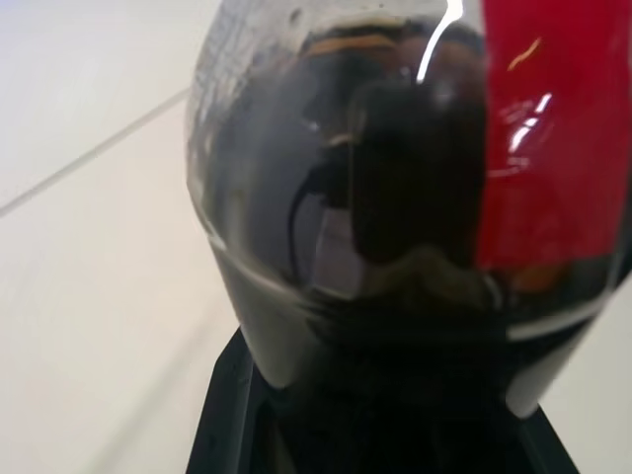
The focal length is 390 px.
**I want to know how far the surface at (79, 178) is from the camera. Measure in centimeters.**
Around 24.8 cm

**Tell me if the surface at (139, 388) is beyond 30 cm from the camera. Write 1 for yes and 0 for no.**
0

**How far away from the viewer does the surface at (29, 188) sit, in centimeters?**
Around 24.4 cm

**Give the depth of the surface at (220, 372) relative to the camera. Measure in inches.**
Around 3.6 in

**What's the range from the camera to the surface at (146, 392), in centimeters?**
Around 15.4 cm

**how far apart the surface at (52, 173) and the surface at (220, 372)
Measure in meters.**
Around 0.231 m

